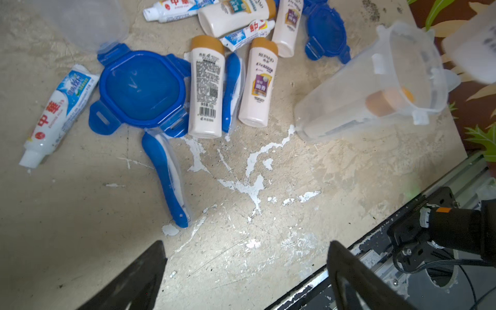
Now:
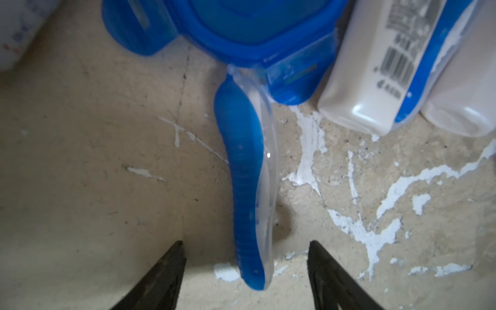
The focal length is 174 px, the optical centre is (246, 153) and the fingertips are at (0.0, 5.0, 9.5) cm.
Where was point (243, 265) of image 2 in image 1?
[173, 214]
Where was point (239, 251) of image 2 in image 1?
[170, 208]
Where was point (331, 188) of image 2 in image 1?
[215, 168]
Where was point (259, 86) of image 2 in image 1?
[160, 133]
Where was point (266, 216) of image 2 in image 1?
[179, 186]
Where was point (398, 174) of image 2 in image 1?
[249, 152]
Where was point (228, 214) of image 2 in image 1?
[162, 196]
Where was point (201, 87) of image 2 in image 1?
[136, 140]
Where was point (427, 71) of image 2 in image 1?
[229, 109]
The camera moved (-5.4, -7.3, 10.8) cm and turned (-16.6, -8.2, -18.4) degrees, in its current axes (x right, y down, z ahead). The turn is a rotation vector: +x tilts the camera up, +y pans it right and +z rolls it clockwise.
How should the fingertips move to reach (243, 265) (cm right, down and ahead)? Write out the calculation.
Match in image 1: (173, 214)
Lens distortion: small
With the camera's turn undone = (173, 214) rotated by (16.6, 8.2, 18.4) degrees = (196, 141)
Shift in y = 141 - 265 = -124 px
Pixels from centre = 141 - 153 = -12 px
Depth = (focal length * move down - pixels from centre * move ahead) / shift = (174 * (-7.3) - (-12) * 10.8) / (-124) = (-1270.2 - (-129.6)) / (-124) = -1140.6 / (-124) = 9.2 cm
Right of the camera ≈ -0.2 cm
Down from the camera ≈ 5.5 cm
From the fingertips = (right, down, depth) - fingertips = (-0.2, 5.5, 9.2) - (0.0, 5.0, 9.5) = (-0.2, 0.5, -0.3) cm
Between the fingers? yes
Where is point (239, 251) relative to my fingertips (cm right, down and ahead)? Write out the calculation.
Match in image 1: (170, 208)
Lens distortion: small
With the camera's turn undone = (170, 208) rotated by (16.6, 8.2, 18.4) degrees = (195, 135)
Shift in y = 135 - 251 = -116 px
Pixels from centre = 135 - 153 = -18 px
Depth = (focal length * move down - pixels from centre * move ahead) / shift = (174 * (-7.3) - (-18) * 10.8) / (-116) = (-1270.2 - (-194.4)) / (-116) = -1075.8 / (-116) = 9.3 cm
Right of the camera ≈ -0.4 cm
Down from the camera ≈ 4.9 cm
From the fingertips = (right, down, depth) - fingertips = (-0.4, 4.9, 9.3) - (0.0, 5.0, 9.5) = (-0.4, -0.1, -0.2) cm
Between the fingers? yes
